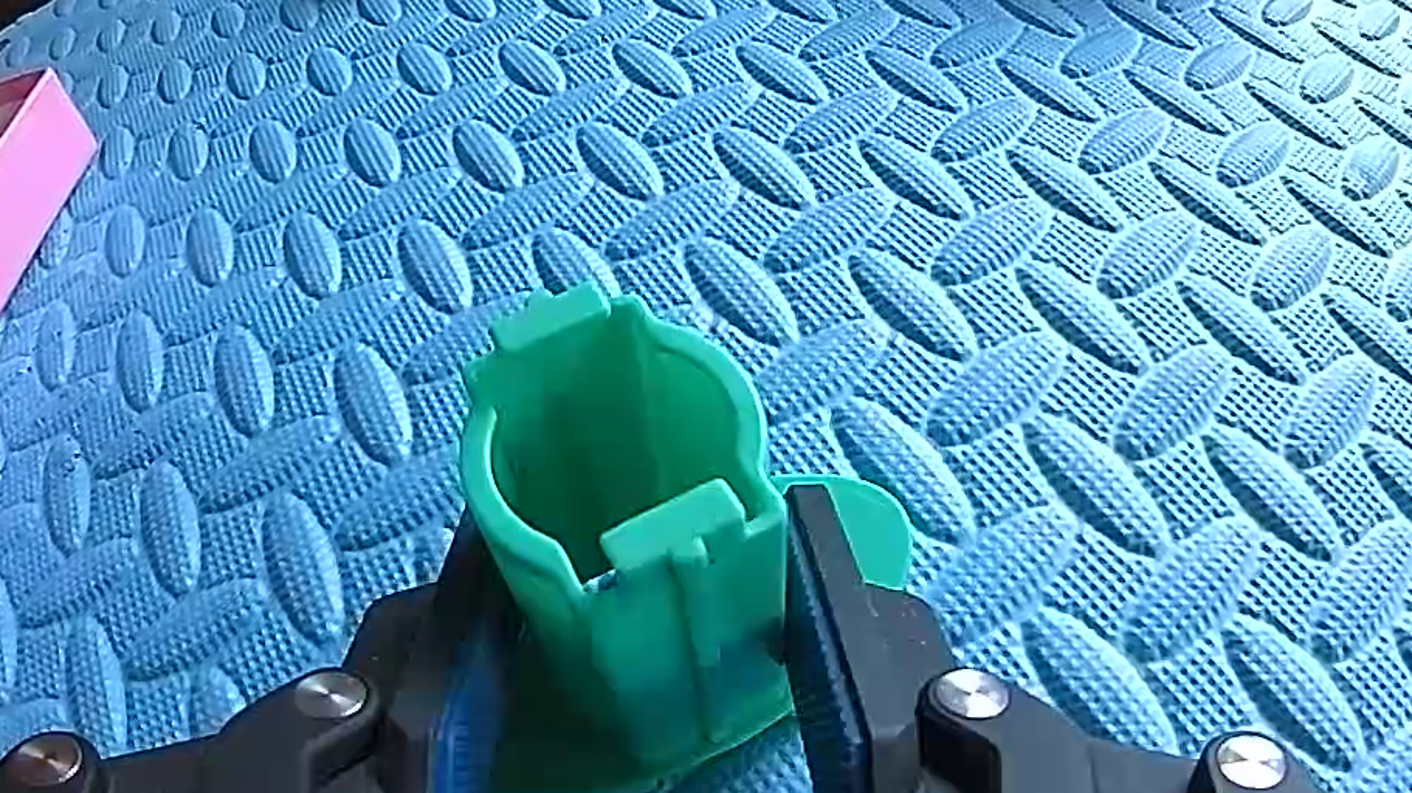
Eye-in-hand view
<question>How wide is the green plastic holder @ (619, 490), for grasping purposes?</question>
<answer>Around 2.8 cm across.</answer>
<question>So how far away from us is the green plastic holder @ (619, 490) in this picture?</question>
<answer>It's 10.9 cm away.</answer>
